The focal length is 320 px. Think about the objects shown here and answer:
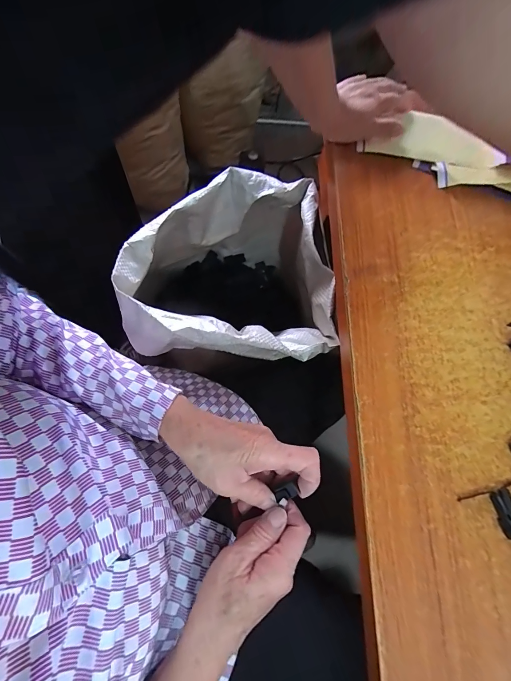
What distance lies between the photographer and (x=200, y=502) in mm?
296

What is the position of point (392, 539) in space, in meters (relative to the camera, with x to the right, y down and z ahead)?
(0.138, 0.204, 0.328)

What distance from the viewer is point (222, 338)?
39.9 cm

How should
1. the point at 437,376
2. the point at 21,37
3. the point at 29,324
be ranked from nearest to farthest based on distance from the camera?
the point at 21,37, the point at 29,324, the point at 437,376

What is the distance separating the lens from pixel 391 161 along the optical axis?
18.79 inches

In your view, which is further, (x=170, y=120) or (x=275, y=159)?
(x=275, y=159)

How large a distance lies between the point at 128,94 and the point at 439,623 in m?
0.49

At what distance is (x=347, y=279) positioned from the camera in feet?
1.35

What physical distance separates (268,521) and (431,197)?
45.6cm

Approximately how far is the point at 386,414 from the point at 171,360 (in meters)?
0.33

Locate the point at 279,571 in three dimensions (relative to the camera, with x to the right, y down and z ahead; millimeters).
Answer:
(17, 182, 243)

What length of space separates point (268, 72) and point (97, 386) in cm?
104.7

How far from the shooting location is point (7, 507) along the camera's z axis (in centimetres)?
15.2

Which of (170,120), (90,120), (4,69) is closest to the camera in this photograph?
(4,69)

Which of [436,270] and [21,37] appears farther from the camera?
[436,270]

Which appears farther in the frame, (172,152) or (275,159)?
(275,159)

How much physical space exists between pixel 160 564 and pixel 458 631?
11.54 inches

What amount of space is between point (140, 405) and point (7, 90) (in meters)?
0.21

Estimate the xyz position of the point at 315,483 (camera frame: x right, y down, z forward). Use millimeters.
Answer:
(49, 122, 270)

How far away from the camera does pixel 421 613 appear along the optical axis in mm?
309

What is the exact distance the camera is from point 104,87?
0.17 metres

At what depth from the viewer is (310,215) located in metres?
0.52

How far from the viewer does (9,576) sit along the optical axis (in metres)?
0.15
